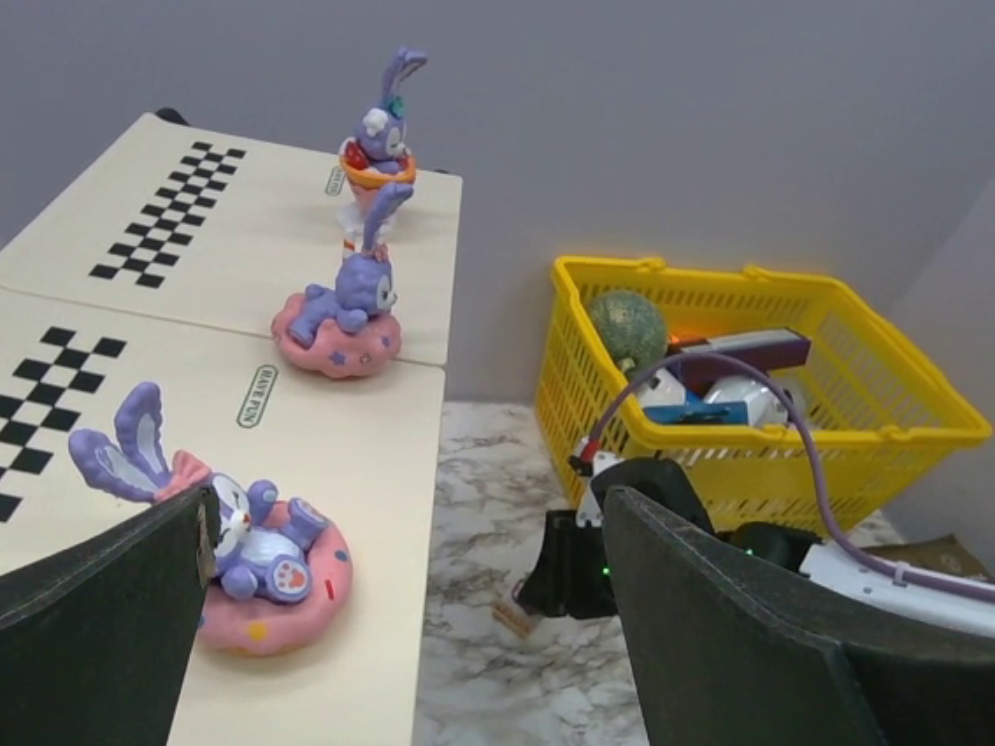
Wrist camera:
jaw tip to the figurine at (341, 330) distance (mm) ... 189
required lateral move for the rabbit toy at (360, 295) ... left
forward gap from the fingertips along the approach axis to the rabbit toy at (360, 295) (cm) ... 16.6
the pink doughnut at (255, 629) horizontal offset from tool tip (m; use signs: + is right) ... -0.054
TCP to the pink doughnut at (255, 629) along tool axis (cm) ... 1.0
